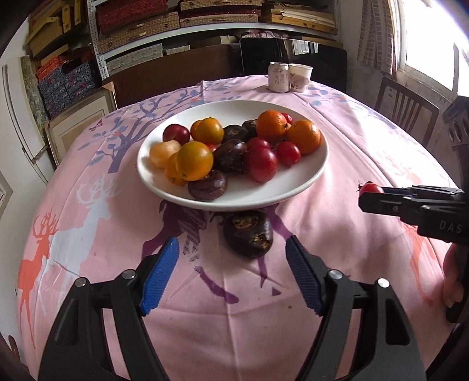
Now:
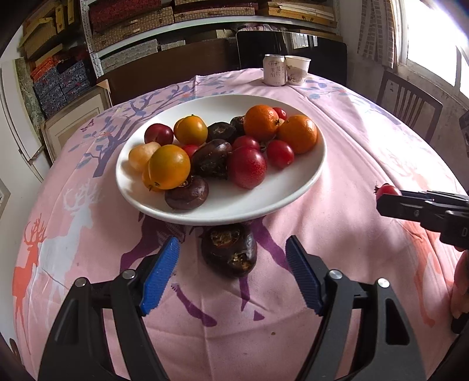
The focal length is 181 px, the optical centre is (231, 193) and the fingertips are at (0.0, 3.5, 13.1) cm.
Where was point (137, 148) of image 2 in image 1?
[158, 145]
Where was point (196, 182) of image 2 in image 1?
[218, 175]
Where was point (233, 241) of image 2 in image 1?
[253, 224]
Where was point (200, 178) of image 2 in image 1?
[220, 172]
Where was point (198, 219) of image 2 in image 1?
[224, 204]
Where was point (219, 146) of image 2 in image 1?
[237, 145]
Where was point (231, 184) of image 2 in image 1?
[247, 178]
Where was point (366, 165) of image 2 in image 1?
[363, 164]
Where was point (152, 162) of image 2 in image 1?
[180, 156]
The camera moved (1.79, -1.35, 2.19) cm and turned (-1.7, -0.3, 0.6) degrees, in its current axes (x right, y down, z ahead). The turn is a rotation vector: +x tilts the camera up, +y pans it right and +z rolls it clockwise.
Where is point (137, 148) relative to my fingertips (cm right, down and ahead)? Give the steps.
Match in image 1: (158, 145)
Lens distortion: too large to triangulate
Estimated depth: about 18.5 cm
Right of the camera: about -11.0 cm
Down from the camera: about -5.2 cm
From the fingertips = (right, down, depth) - fingertips = (-11.0, -5.2, 18.5) - (0.0, 3.5, 13.1) = (-11.0, -8.7, 5.4) cm
Between the fingers? no
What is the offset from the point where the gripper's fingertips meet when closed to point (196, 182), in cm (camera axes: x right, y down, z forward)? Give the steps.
Match in image 1: (218, 175)
Lens distortion: small
Without the rotation = (218, 175) rotated by (1.7, 0.3, -0.6) degrees = (219, 170)
Parallax in x = 219 - 196 = 23 px
Pixels from centre = 219 - 231 = -12 px
Depth = (focal length * move right - pixels from centre * move ahead) / parallax = (181 * 1.79 - (-12) * 2.19) / 23 = (323.99 - (-26.28)) / 23 = 350.27 / 23 = 15.2 cm
Right of the camera = (x - centre x) * depth / focal length = (196 - 231) * 15.2 / 181 = -2.9 cm
Down from the camera = (y - centre y) * depth / focal length = (182 - 193) * 15.2 / 181 = -0.9 cm
From the fingertips = (right, down, depth) - fingertips = (-2.9, -0.9, 15.2) - (0.0, 3.5, 13.1) = (-2.9, -4.4, 2.1) cm
Between the fingers? no
